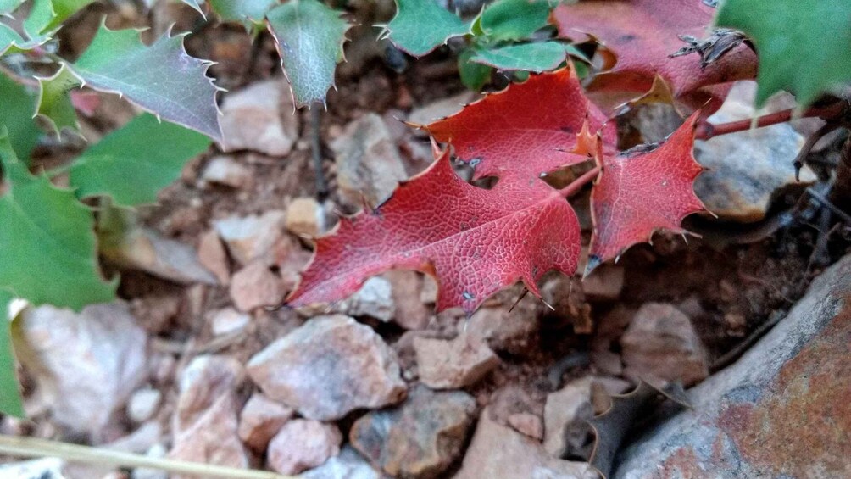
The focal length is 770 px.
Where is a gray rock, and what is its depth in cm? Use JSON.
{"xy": [329, 370], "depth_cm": 14.5}
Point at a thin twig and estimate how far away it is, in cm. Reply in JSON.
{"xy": [317, 153], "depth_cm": 16.8}
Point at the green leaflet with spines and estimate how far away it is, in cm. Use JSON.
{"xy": [152, 77], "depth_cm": 12.3}
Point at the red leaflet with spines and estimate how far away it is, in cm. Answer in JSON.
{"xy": [448, 241], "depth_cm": 11.5}
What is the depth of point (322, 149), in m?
0.17
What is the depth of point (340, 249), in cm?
11.5
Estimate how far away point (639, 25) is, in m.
0.13
